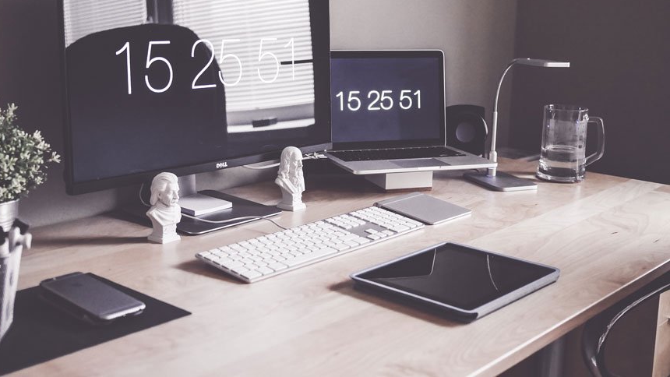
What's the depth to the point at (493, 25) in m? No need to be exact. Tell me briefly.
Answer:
Estimated at 2.4 meters.
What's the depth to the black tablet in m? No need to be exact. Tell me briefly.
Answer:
Estimated at 1.4 meters.
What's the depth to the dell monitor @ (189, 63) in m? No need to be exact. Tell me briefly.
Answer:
Estimated at 1.6 meters.
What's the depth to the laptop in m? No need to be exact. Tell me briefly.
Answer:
Estimated at 2.0 meters.
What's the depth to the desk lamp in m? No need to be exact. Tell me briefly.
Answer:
Estimated at 2.0 meters.
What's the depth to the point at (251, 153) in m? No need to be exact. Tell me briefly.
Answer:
Estimated at 1.7 meters.
